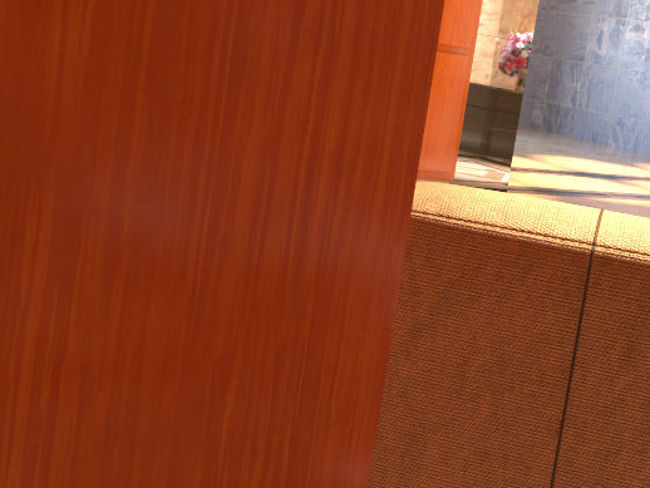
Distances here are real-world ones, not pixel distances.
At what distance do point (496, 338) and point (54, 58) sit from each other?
2.28 feet

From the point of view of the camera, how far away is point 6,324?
15.4 inches

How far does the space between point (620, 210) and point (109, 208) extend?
8760mm

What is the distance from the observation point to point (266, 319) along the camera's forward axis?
0.45 metres

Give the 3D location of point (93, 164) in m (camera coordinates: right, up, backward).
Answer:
(-0.08, 0.03, -0.39)

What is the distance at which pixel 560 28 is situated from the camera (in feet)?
55.2

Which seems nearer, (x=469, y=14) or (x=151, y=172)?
(x=151, y=172)

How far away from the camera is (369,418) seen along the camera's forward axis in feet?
1.59

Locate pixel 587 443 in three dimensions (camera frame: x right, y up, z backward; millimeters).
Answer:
(239, -181, -1011)

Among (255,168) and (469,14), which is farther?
(469,14)

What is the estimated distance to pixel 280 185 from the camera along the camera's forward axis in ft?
1.42

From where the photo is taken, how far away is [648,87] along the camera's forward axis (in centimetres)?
1533

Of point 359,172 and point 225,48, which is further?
point 359,172

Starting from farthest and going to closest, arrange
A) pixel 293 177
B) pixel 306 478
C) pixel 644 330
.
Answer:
pixel 644 330
pixel 306 478
pixel 293 177

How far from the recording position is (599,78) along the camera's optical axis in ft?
52.9

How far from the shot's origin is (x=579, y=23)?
16481 millimetres

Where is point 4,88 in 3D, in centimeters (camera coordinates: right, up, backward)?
(-11, 5, -37)

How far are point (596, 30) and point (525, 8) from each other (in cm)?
958

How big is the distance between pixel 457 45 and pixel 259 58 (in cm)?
662

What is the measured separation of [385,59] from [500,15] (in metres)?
6.84

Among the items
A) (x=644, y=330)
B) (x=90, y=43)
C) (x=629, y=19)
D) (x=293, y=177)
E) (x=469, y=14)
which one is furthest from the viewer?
(x=629, y=19)

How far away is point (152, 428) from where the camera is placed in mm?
431

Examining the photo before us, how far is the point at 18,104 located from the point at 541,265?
678 mm
